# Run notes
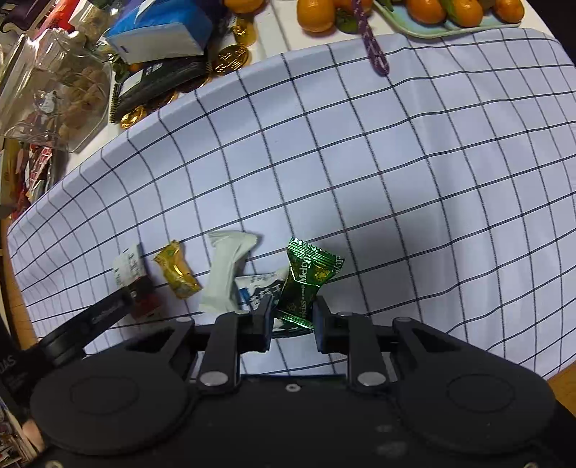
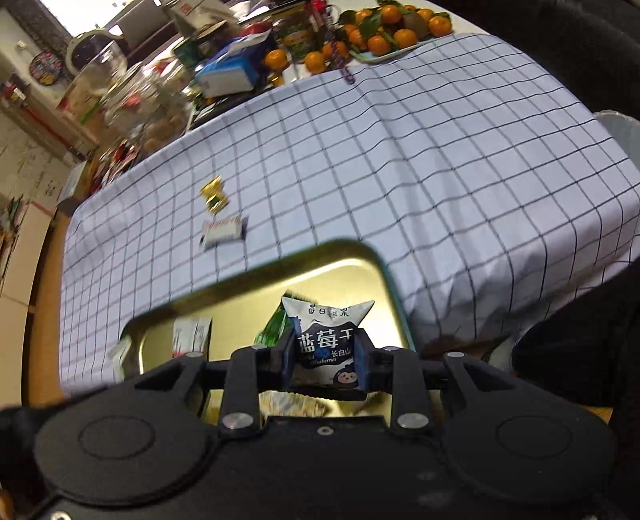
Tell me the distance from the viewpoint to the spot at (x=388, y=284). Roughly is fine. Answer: 221 mm
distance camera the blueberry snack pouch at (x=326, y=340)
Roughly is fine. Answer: 127 mm
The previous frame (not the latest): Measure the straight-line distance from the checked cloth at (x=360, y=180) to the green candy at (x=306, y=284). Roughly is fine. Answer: 104 mm
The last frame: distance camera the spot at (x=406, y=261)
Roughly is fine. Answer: 245 mm
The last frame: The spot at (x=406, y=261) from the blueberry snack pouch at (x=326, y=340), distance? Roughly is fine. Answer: 141 mm
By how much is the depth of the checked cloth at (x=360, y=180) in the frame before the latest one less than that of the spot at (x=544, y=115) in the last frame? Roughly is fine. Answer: 56 mm
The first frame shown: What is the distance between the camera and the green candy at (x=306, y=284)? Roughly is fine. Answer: 135 mm
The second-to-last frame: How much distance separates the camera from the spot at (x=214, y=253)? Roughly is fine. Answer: 206 mm
